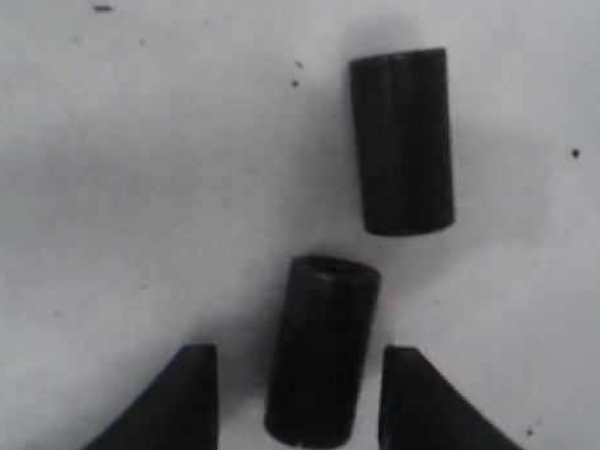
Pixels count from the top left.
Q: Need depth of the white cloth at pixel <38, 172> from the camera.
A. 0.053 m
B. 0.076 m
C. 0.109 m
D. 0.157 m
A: C
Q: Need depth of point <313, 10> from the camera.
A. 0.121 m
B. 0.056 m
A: A
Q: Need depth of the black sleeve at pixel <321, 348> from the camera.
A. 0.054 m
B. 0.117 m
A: B
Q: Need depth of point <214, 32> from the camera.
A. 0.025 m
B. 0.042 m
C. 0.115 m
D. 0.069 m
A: C
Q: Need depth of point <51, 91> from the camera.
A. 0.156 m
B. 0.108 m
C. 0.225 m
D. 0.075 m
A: B
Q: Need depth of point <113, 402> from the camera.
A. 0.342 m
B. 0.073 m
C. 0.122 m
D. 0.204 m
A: C
